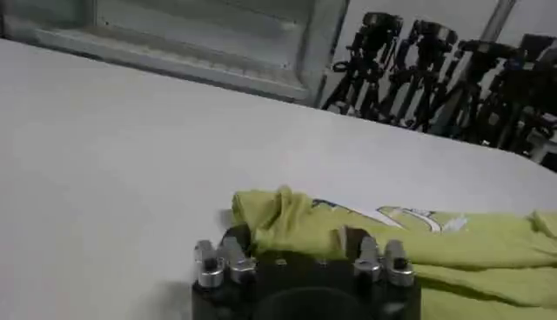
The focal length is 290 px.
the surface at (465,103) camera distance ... 1.31 metres
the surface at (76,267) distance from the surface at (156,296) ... 0.05 metres
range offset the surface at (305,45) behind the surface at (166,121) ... 0.90 metres
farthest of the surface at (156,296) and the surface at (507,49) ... the surface at (507,49)
